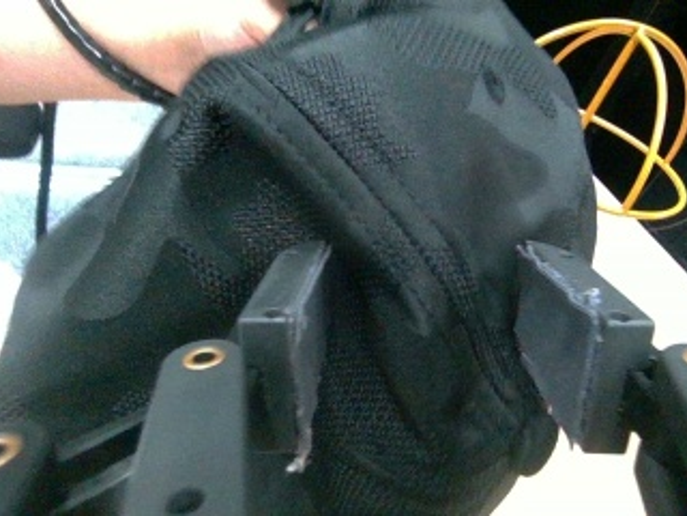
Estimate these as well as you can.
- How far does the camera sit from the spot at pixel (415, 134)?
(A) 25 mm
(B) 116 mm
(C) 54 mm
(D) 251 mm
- (B)
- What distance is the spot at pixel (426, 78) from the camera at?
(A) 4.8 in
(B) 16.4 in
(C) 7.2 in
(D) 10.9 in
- (A)
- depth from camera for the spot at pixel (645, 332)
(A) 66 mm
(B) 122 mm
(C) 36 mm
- (A)
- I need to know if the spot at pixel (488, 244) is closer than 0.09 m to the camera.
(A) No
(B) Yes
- (A)
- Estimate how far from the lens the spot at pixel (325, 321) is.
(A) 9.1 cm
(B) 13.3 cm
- (A)
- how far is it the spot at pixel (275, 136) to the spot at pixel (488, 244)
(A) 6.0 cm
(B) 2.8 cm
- (A)
